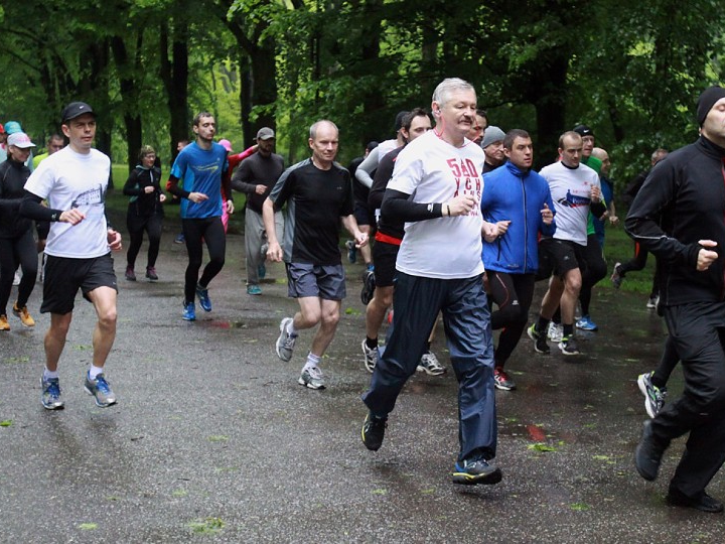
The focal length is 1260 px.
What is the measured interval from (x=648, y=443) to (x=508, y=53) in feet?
44.6

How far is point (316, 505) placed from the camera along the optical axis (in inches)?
242

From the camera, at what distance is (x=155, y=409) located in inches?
333

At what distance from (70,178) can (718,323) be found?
14.5 ft

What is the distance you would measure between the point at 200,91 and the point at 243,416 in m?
38.3

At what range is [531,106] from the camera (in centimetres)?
2422

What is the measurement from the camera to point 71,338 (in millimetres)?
11645

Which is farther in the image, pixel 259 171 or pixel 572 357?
pixel 259 171

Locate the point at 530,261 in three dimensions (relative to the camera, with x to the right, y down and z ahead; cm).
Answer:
(125, -8, 943)

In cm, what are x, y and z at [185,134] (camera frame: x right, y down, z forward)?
(-486, -378, 3483)

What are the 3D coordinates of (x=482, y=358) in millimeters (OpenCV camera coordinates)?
(638, 457, 6697)

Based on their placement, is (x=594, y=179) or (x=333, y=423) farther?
(x=594, y=179)

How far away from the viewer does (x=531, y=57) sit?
18741 millimetres

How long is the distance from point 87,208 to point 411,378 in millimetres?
2932

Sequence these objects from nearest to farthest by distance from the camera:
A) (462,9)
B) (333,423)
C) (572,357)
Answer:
(333,423) → (572,357) → (462,9)

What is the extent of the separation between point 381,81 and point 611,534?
57.6ft

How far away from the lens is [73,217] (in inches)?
318

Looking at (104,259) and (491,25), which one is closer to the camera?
(104,259)

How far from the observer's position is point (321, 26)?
75.9ft

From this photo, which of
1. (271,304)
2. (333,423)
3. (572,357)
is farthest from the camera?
(271,304)

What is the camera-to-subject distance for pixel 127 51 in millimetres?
38952

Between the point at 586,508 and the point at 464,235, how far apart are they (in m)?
1.63

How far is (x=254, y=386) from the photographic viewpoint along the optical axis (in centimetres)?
938
